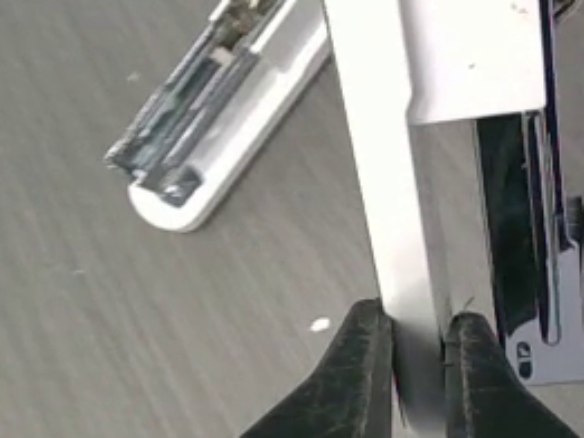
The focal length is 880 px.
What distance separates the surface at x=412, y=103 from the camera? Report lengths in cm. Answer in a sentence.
Seen from the camera, the surface at x=412, y=103 lies at a depth of 11 cm.
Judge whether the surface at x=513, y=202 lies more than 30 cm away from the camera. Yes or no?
No.
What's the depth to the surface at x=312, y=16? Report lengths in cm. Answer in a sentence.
Along the camera's viewing axis, the surface at x=312, y=16 is 27 cm out.
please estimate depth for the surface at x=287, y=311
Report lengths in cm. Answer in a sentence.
The camera is separated from the surface at x=287, y=311 by 27 cm.
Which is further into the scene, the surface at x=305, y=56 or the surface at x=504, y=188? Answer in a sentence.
In terms of distance to the camera, between the surface at x=305, y=56 and the surface at x=504, y=188 the larger belongs to the surface at x=305, y=56.
